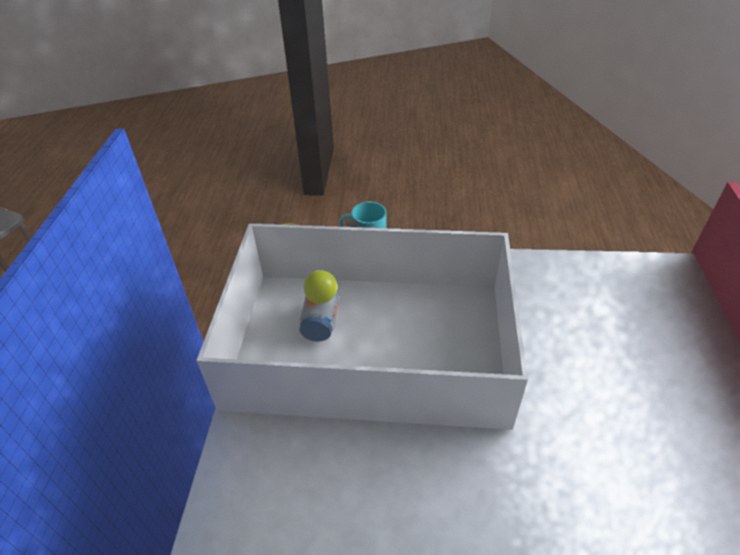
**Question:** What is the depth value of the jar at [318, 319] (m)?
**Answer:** 1.21 m

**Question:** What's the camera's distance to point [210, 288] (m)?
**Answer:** 2.65 m

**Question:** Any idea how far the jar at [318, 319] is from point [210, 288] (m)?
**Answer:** 1.58 m

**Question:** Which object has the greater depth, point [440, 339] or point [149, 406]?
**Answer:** point [149, 406]

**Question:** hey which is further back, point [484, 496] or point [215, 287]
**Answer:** point [215, 287]

